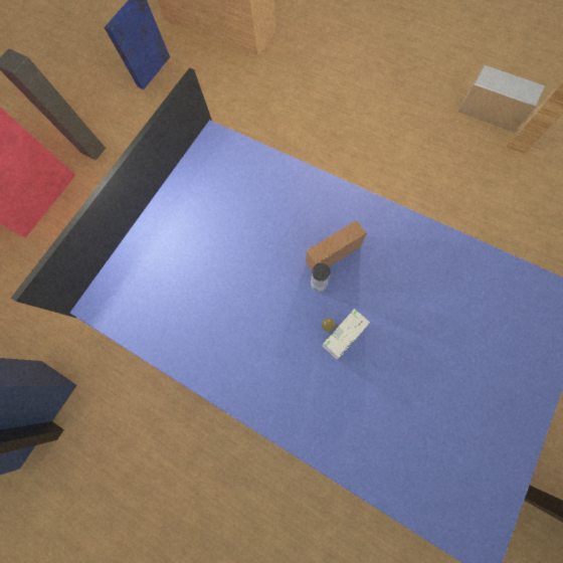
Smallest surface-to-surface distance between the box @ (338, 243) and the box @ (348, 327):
16.6cm
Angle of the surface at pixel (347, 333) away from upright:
90°
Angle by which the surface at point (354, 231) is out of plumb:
89°
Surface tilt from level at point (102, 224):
90°
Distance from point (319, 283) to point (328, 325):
13.4cm
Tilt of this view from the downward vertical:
17°
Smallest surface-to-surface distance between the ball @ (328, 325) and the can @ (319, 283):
9.0cm
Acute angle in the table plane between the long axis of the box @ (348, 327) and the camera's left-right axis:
47°
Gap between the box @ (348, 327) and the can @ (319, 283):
11.1cm
